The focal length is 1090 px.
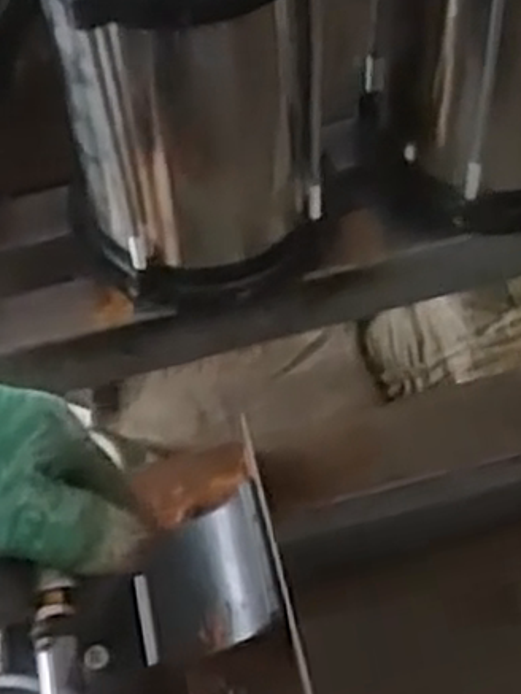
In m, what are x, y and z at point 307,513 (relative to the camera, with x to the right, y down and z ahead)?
(0.022, 0.076, 0.525)

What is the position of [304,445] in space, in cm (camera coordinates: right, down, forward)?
(2.1, 4.6, 52.8)

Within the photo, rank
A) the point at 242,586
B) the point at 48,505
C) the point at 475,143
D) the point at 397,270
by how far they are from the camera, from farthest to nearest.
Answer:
the point at 397,270 → the point at 475,143 → the point at 242,586 → the point at 48,505

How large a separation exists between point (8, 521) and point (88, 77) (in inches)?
7.85

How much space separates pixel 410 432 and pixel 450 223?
4.72 inches

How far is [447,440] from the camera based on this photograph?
0.519 meters

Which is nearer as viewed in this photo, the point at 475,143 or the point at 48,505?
the point at 48,505

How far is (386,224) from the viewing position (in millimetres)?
589

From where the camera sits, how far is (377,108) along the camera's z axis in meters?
0.606

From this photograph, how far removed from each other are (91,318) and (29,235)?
78 mm

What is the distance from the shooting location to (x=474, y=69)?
0.499 m

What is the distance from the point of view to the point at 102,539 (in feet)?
1.267

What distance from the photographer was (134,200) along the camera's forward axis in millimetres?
527

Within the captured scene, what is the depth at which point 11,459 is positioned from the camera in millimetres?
372

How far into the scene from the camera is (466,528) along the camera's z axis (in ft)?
1.909

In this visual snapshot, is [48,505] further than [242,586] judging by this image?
No

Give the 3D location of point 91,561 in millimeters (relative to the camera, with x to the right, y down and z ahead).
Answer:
(-56, 71, 386)

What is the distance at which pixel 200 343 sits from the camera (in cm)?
60.9

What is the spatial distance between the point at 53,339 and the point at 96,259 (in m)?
0.049

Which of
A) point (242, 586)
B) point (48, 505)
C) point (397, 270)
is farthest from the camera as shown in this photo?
point (397, 270)

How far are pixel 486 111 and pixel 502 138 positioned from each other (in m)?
0.024

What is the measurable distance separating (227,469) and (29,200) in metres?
0.210
